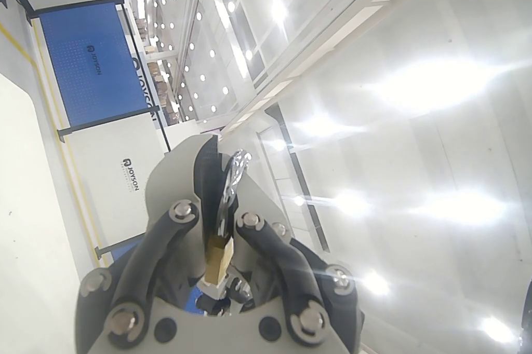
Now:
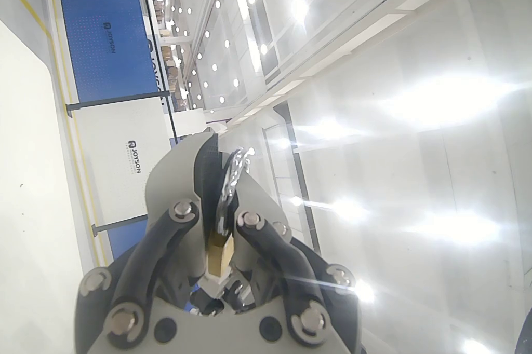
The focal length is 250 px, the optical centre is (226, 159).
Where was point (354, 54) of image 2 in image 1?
[337, 50]
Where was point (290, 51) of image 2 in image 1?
[275, 53]
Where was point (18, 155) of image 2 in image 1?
[5, 184]
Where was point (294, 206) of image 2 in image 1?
[297, 205]
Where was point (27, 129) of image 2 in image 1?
[12, 158]
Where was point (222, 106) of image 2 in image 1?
[214, 115]
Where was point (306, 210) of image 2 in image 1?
[309, 208]
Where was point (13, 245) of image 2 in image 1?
[7, 272]
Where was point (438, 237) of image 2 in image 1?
[443, 220]
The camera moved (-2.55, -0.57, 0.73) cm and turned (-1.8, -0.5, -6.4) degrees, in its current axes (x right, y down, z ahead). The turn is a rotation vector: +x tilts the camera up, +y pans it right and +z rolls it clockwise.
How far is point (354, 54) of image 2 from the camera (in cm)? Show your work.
Same point in image 1: (337, 50)
Lens distortion: small
Without the rotation = (337, 50) rotated by (1.8, 0.5, 6.4) degrees = (353, 54)
Parallax in x = 353 − 354 = -1 px, too small to triangulate
Estimated depth ≈ 647.5 cm
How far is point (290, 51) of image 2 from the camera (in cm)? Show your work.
Same point in image 1: (275, 53)
Lens distortion: small
Without the rotation = (275, 53) rotated by (1.8, 0.5, 6.4) degrees = (290, 50)
Parallax in y = 50 − 51 = -1 px, too small to triangulate
Estimated depth ≈ 701.7 cm
